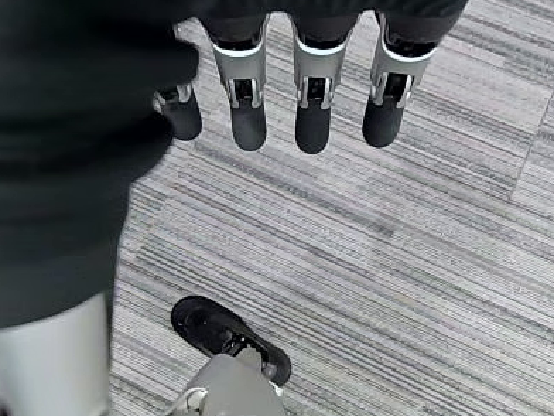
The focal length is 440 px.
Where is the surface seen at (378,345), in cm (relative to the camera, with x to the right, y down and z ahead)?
(13.7, 18.8, 59.2)

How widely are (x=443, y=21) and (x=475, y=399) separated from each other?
1.925 feet

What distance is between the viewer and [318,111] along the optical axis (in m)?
0.179

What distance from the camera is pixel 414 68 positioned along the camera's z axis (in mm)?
149

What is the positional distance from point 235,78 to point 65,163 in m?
0.116

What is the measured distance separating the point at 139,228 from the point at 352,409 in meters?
0.394

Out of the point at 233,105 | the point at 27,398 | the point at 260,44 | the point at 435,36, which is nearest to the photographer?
the point at 27,398

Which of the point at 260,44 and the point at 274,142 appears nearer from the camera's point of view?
the point at 260,44

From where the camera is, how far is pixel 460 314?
1.945 ft

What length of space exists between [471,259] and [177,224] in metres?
0.421

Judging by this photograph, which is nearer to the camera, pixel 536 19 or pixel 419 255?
pixel 419 255

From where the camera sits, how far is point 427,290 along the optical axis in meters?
0.603

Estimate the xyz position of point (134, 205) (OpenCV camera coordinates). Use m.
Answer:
(-0.210, -0.002, 0.668)

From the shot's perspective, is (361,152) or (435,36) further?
(361,152)

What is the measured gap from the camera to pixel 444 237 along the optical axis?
61.7 centimetres

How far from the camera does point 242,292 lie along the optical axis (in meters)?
0.625

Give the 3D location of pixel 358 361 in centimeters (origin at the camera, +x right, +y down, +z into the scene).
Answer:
(11.0, 20.8, 59.0)

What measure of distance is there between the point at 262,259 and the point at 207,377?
28.7cm

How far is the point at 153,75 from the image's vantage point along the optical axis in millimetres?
65

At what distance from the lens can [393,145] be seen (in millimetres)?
653

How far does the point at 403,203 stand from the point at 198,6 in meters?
0.592

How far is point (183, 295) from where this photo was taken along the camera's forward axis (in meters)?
0.633

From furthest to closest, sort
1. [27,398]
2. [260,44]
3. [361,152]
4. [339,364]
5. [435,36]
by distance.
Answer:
[361,152] > [339,364] > [260,44] > [435,36] > [27,398]
